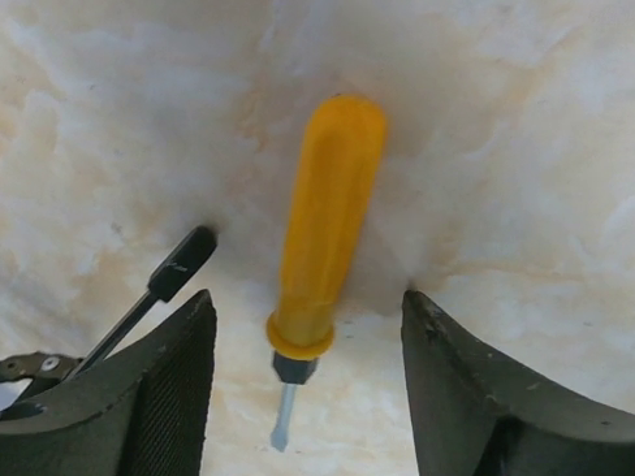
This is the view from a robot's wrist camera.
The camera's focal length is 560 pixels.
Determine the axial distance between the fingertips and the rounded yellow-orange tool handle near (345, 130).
9 mm

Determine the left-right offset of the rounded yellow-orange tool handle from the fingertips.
Right by 7 mm

